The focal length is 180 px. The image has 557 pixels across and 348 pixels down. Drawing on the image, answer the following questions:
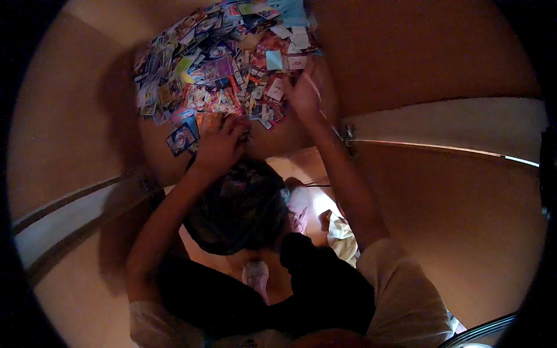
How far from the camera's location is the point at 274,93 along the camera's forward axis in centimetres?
43.1

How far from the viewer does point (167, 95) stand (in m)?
0.391

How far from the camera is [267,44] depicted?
404 mm

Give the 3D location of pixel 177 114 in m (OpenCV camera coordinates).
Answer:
(-0.282, -0.160, 0.412)

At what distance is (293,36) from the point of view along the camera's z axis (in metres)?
0.401

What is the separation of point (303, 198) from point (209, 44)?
0.557 metres

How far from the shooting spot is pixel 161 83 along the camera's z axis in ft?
1.241

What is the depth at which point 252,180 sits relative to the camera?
468 millimetres

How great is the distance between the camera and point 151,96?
1.255 ft

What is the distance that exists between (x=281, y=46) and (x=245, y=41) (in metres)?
0.102

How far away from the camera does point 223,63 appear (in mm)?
397

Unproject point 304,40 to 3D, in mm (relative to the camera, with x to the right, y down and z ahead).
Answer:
(68, -376, 403)

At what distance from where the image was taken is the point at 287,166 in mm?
605

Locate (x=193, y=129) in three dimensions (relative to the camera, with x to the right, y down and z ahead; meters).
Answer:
(-0.232, -0.116, 0.426)
